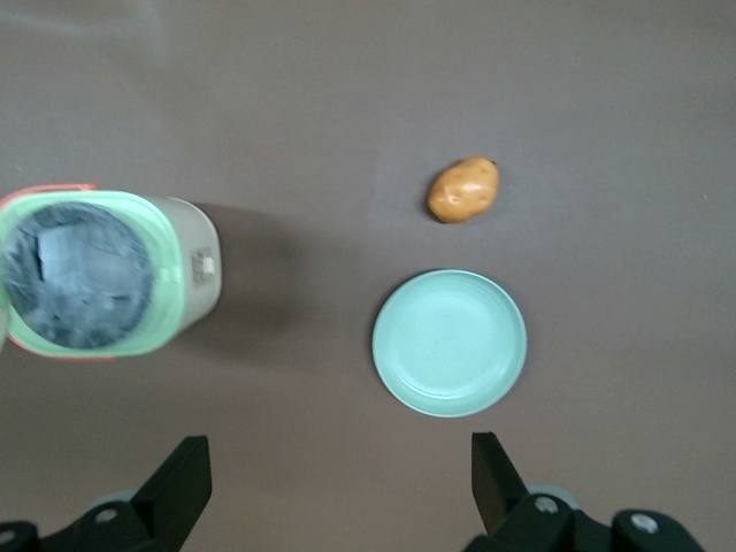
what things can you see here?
a plate, a potato, a lined bin and black gripper fingers
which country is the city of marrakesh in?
marrakesh is in morocco.
Camera distance of the surface at (542, 270)? [inches]
roughly 23.2 in
From this vantage point, how far off is the pale green plate at (450, 342)? [inches]
roughly 23.3 in
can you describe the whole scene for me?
it's a view looking down at a plain greyish-brown surface. a white container with a green rim and a dark bag-like lining sits on the left, with a potato and a pale green plate over to the right. two black gripper fingers poke in at the bottom.
